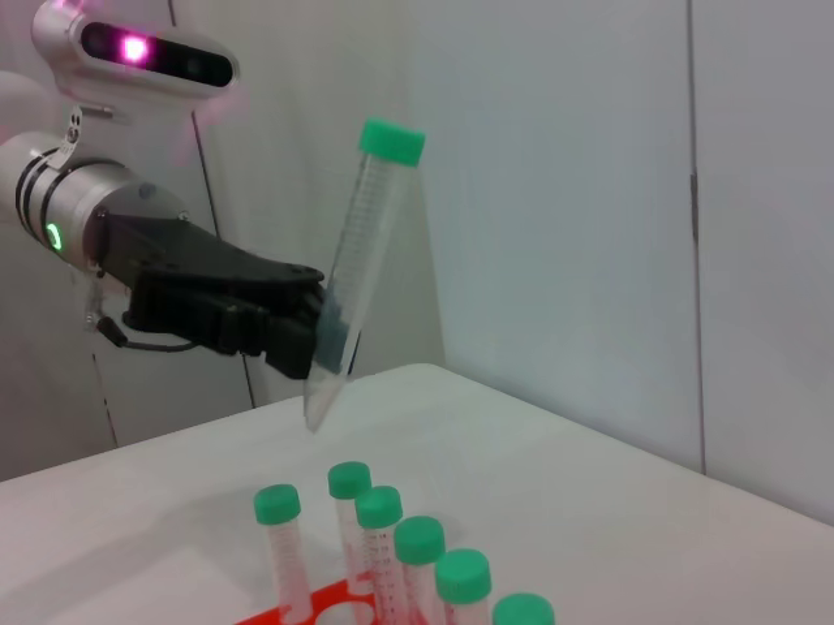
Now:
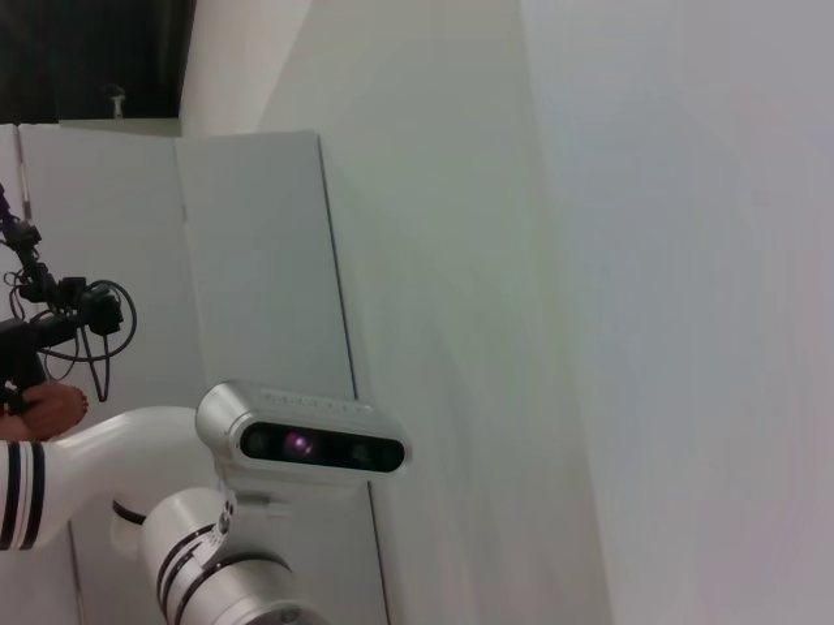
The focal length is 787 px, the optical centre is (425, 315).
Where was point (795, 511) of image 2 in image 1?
[585, 190]
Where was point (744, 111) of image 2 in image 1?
out of view
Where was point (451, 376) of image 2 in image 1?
[296, 111]
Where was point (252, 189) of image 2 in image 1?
out of view
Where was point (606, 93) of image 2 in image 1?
out of view
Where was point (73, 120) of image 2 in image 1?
out of view
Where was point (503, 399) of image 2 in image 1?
[348, 131]
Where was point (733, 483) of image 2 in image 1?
[539, 174]
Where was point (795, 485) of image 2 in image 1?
[587, 167]
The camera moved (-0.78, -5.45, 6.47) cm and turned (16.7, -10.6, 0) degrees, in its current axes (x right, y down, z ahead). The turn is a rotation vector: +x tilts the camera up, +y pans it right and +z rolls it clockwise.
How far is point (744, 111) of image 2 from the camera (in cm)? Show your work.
In image 1: out of view, so can't triangulate
Estimated depth ≈ 57.1 cm
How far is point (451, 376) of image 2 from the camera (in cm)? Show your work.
In image 1: (296, 111)
Lens distortion: small
With the camera's turn undone = (296, 111) rotated by (-16.7, 10.6, 0) degrees = (445, 346)
Disparity in y = 346 - 376 = -30 px
Pixels from centre = 346 - 315 = 31 px
Depth = (focal length × move down - pixels from centre × move ahead) / disparity = (787 × (-5.45) - 31 × 6.47) / (-30) = (-4289.15 - 200.57) / (-30) = -4489.72 / (-30) = 149.7 cm
